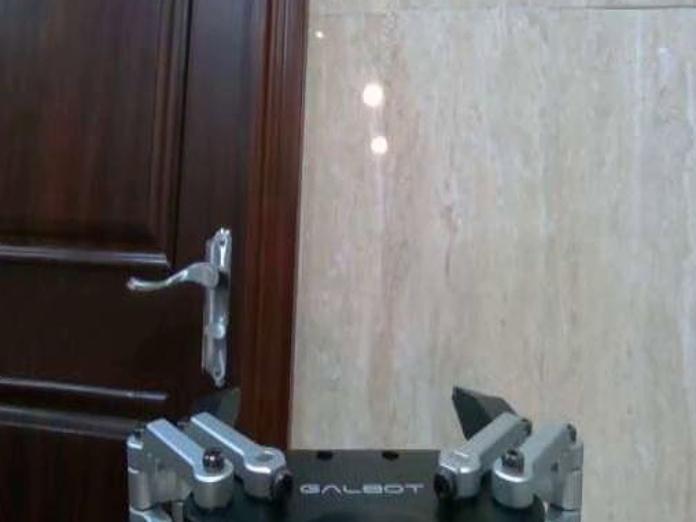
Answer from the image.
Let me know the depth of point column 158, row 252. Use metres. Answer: 0.575 metres.
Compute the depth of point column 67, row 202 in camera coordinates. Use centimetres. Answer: 59.2 centimetres.
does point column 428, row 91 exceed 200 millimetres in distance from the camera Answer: Yep.
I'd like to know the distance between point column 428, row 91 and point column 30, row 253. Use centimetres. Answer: 55.1 centimetres.
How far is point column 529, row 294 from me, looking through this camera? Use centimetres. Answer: 44.0 centimetres.
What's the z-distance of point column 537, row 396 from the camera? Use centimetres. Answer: 43.3 centimetres.
